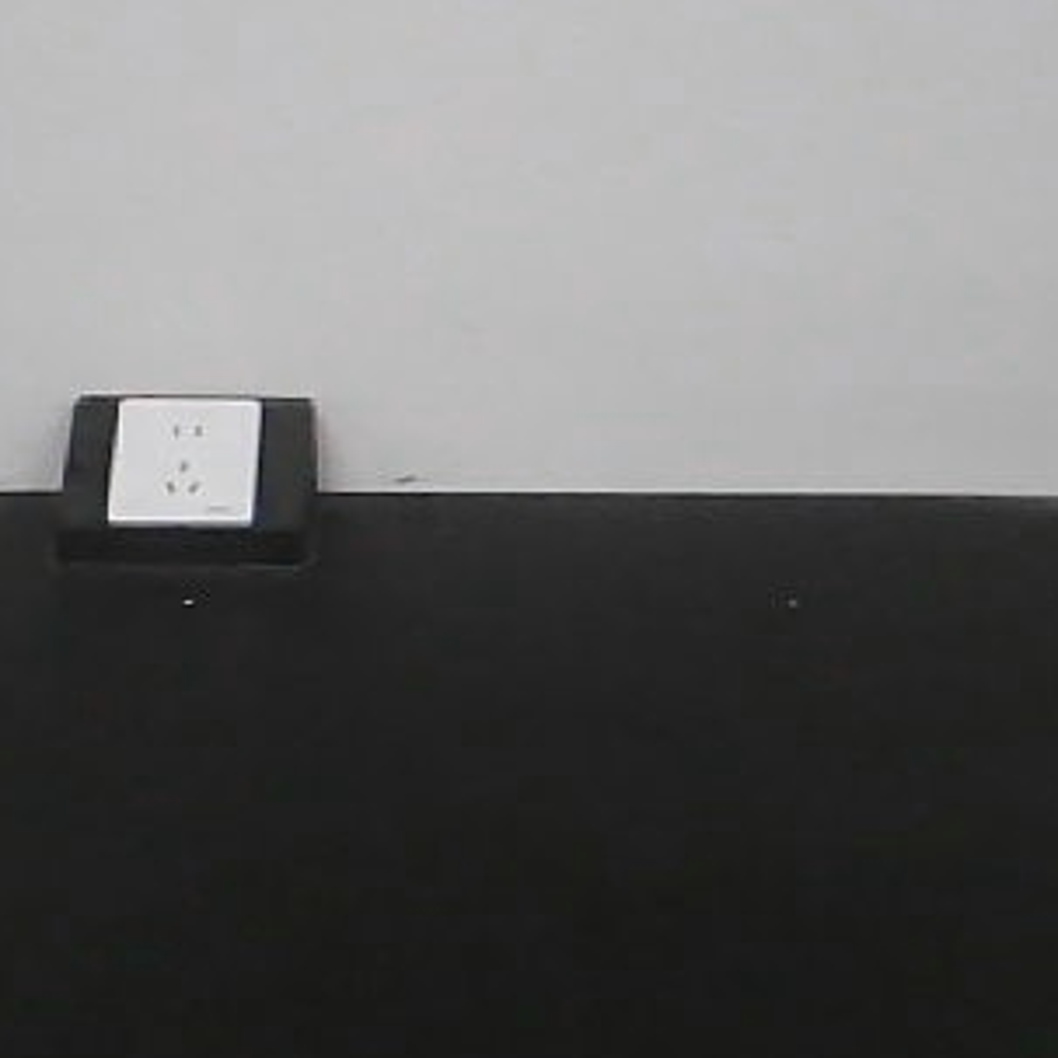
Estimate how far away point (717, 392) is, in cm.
105.0
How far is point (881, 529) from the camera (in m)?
1.08
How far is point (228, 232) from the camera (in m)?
1.00
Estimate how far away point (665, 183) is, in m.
1.00
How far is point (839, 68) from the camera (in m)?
0.97
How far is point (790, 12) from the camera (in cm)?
95.6
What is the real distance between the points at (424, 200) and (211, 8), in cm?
16.4
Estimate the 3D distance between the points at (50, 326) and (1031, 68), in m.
0.60
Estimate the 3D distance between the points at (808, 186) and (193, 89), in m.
0.36
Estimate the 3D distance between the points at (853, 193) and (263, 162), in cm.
34.9
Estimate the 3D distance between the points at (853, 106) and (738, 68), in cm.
7.2
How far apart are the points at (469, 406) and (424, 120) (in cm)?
18.6
